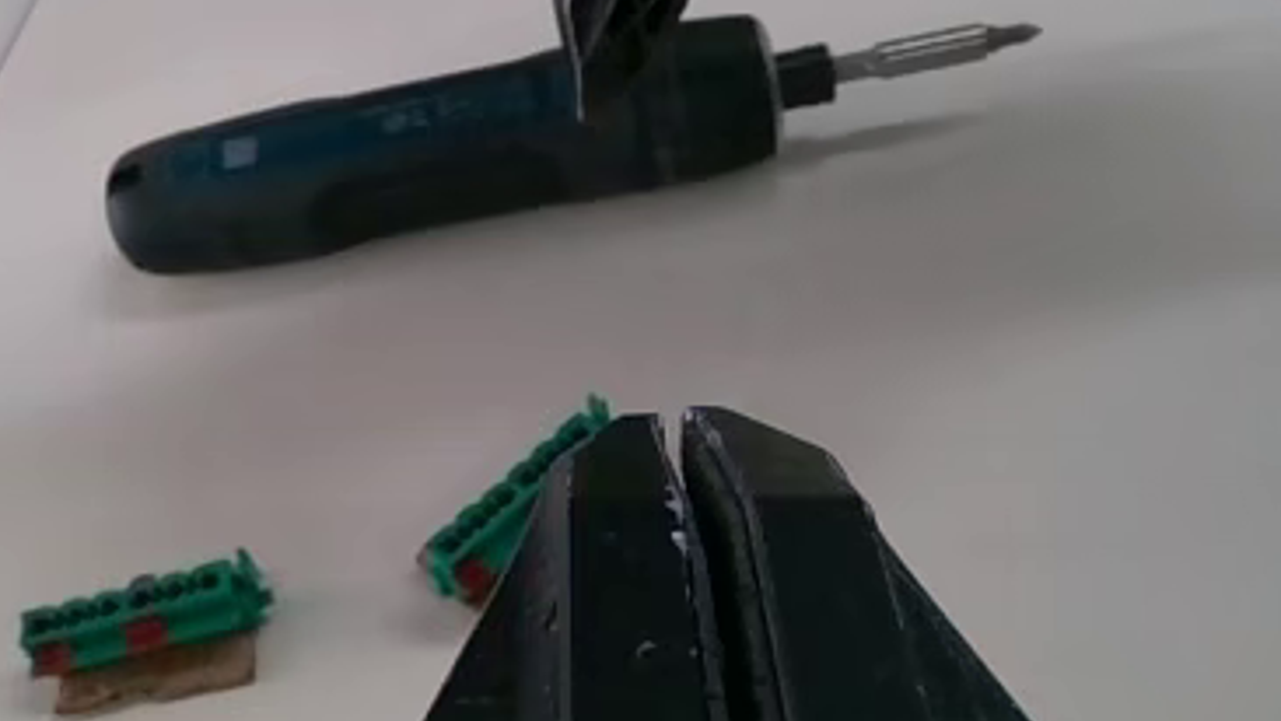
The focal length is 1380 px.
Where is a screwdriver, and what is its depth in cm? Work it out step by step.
Pixel: (316, 176)
Edges: (109, 223), (1038, 29)
Span in the image = sqrt((1038 - 109)^2 + (223 - 29)^2) = 949 px
Physical span ≈ 24.0 cm
Depth = focal length * physical span / span in the image = 1380 * 24.0 / 949 = 34.9 cm
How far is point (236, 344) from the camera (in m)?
0.345
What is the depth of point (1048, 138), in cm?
34.2
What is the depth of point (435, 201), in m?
0.337
